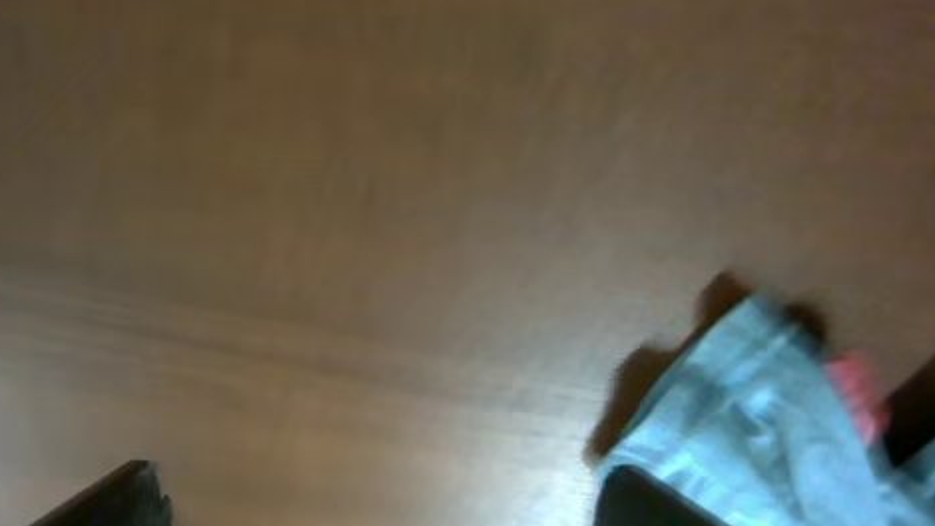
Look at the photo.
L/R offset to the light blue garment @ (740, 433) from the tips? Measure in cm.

14.3 right

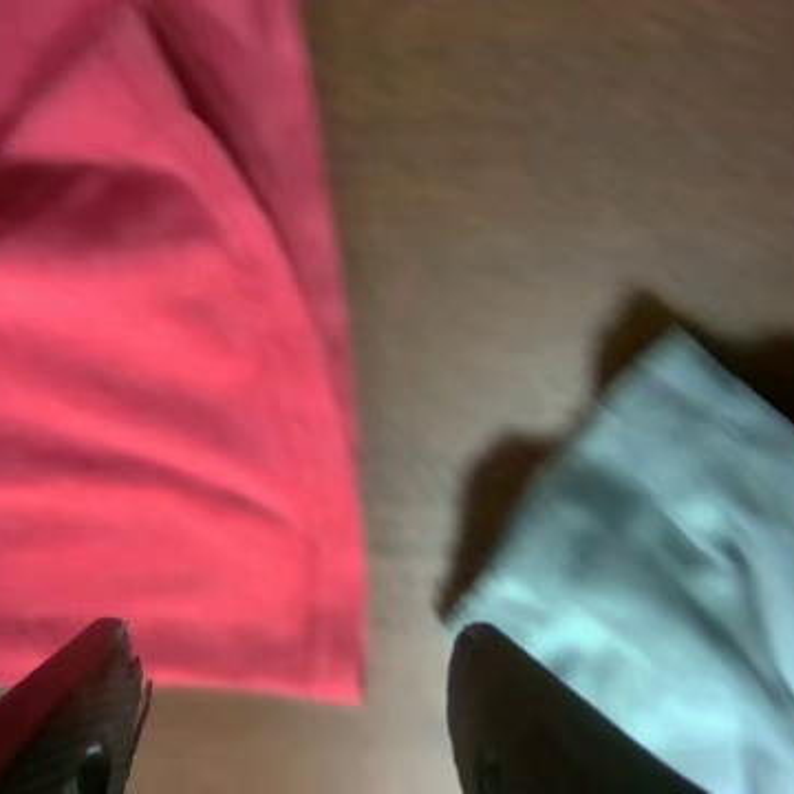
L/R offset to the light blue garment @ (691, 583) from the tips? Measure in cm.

9.0 right

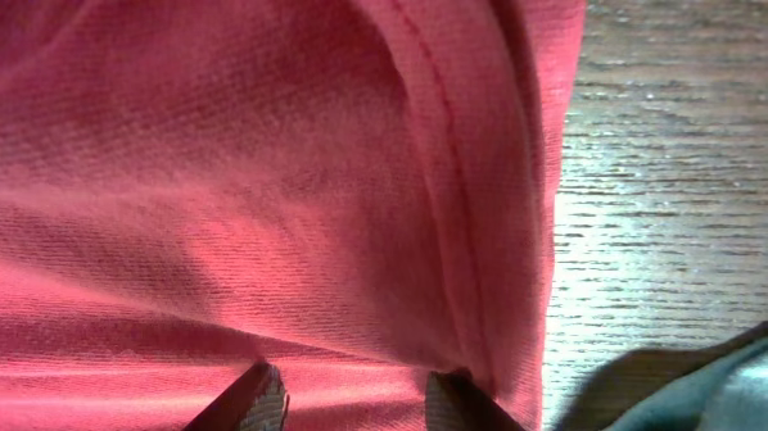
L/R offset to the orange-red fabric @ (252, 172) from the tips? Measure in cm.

1.5 left

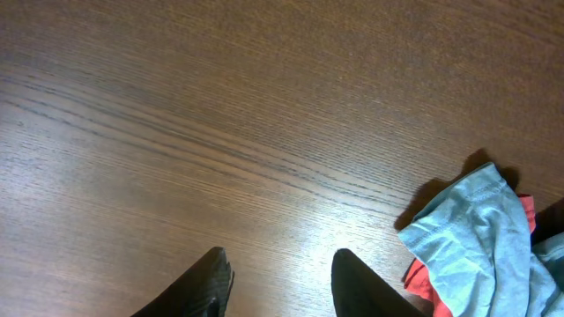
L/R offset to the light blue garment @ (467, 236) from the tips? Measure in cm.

15.8 right

